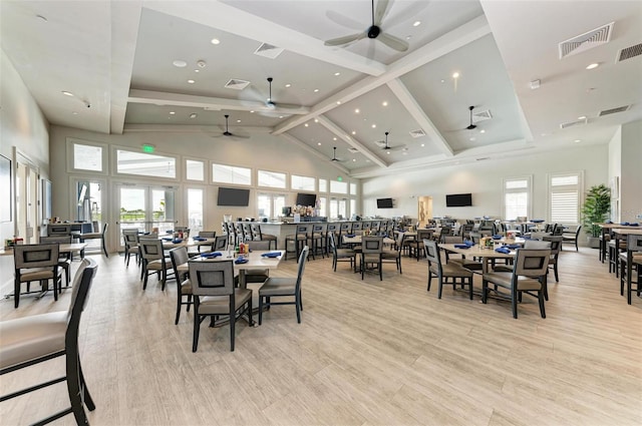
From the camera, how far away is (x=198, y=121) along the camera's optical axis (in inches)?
374

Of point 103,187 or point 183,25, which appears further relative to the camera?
point 103,187

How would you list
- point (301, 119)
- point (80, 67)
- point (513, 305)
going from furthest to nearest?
point (301, 119)
point (80, 67)
point (513, 305)

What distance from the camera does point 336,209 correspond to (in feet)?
51.5

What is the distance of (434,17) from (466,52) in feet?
5.29

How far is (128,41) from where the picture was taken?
3770mm

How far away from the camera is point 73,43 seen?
11.9 ft

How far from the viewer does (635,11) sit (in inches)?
115

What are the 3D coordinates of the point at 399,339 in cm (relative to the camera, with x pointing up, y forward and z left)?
(-132, 265, -82)

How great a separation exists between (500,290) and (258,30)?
6055mm

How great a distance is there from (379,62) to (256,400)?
290 inches

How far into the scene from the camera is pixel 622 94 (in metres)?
5.09

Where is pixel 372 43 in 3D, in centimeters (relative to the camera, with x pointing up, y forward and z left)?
(349, 524, -106)

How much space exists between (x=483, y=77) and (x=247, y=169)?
356 inches

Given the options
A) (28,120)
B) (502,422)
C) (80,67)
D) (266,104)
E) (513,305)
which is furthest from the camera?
(266,104)

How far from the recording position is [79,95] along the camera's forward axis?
5.42 metres

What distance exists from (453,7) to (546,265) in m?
4.77

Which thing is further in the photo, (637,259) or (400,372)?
(637,259)

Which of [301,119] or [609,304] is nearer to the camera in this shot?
[609,304]

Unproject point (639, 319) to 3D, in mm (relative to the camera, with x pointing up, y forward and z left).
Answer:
(-1289, 3086, -3860)

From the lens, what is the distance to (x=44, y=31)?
3.37 m

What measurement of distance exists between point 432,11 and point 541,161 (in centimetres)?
900

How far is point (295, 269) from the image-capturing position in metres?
5.93
